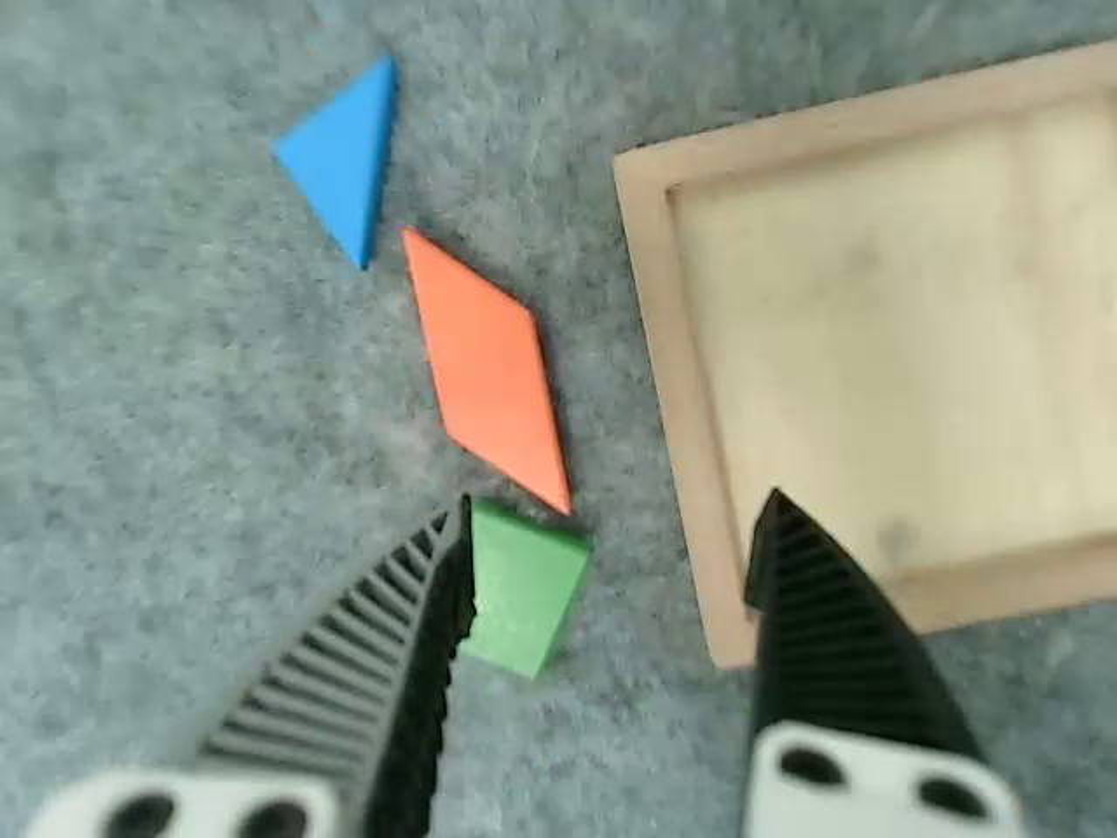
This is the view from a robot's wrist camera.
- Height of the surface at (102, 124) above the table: 0 centimeters.
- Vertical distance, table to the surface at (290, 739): 12 centimeters.
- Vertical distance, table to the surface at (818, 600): 9 centimeters.
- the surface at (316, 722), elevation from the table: 11 centimeters.
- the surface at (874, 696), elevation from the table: 11 centimeters.
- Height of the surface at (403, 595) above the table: 9 centimeters.
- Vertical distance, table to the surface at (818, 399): 0 centimeters.
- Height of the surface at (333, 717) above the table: 11 centimeters.
